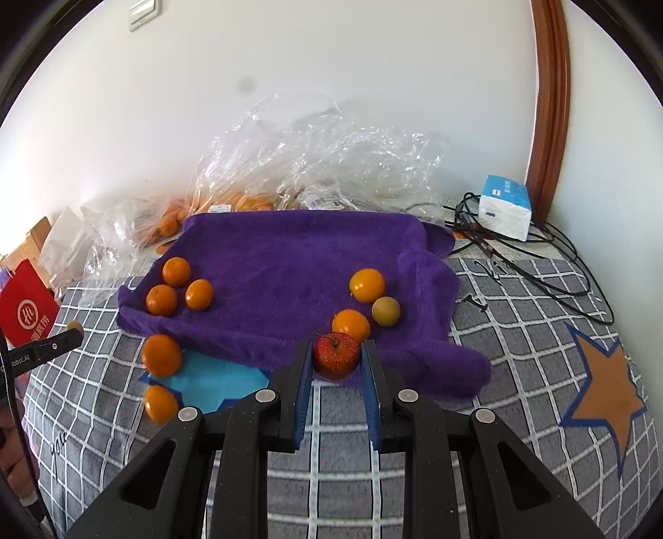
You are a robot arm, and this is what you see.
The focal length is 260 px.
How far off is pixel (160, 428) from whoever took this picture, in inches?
6.3 inches
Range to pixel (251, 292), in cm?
27.5 centimeters
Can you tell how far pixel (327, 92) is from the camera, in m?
0.349 meters
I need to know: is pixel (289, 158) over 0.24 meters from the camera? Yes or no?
yes
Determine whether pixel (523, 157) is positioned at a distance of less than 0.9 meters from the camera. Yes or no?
yes
